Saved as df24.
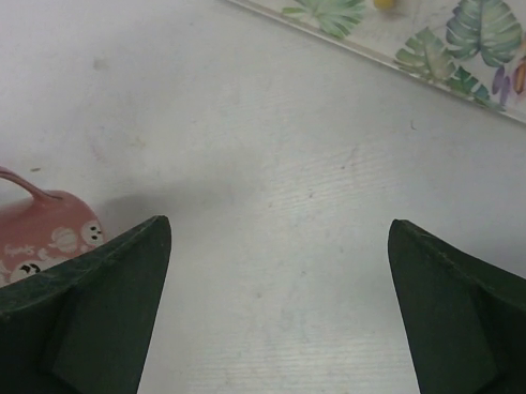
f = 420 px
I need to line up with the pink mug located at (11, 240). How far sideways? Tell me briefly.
From here, 7.5 inches to the left.
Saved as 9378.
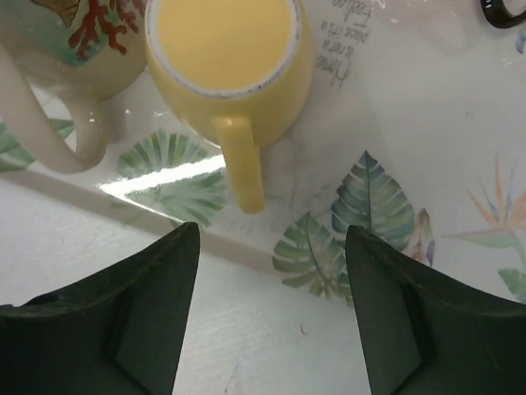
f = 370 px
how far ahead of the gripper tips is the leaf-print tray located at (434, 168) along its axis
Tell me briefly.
3.4 inches more.
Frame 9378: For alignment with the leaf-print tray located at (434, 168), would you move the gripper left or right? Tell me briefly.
From what I can see, right.
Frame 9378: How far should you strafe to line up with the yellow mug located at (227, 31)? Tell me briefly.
Approximately 0.6 inches to the left.
